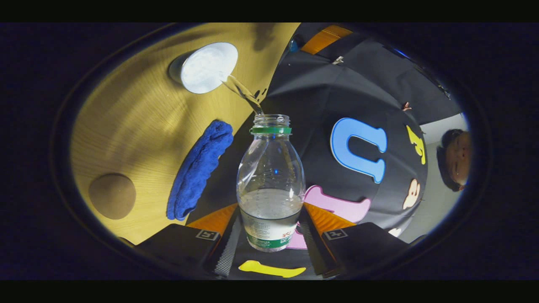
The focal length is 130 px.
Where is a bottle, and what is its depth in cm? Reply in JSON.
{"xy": [270, 185], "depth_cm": 10.1}
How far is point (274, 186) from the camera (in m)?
0.101
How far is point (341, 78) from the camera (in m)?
0.367
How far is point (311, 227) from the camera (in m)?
0.090
